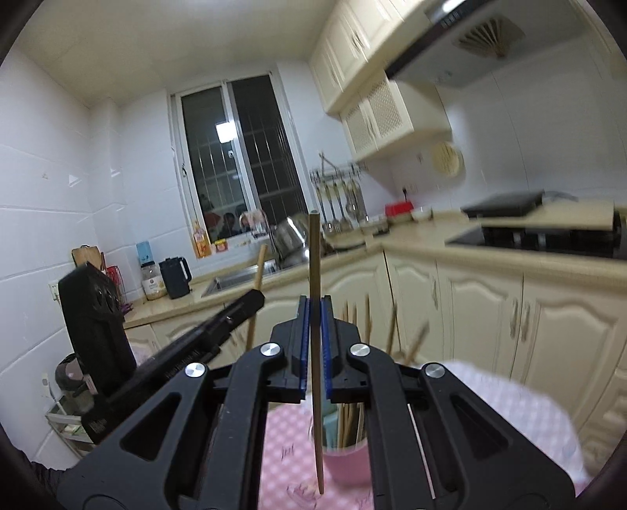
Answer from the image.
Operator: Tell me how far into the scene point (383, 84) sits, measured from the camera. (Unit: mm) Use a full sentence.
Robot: Point (383, 84) is at a depth of 1134 millimetres.
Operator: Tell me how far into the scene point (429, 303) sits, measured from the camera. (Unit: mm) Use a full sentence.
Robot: Point (429, 303) is at a depth of 980 millimetres.
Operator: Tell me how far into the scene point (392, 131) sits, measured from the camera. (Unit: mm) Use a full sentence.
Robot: Point (392, 131) is at a depth of 1241 millimetres.
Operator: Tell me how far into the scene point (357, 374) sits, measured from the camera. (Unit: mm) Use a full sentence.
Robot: Point (357, 374) is at a depth of 69 millimetres.
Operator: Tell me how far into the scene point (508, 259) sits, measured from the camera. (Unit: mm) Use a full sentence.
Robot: Point (508, 259) is at a depth of 536 millimetres.
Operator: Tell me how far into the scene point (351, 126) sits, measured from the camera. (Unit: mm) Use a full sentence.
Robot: Point (351, 126) is at a depth of 1660 millimetres.
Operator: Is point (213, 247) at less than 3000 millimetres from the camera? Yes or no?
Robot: yes
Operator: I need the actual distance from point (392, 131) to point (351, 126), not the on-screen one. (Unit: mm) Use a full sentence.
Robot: The vector from point (392, 131) to point (351, 126) has a length of 507 millimetres.
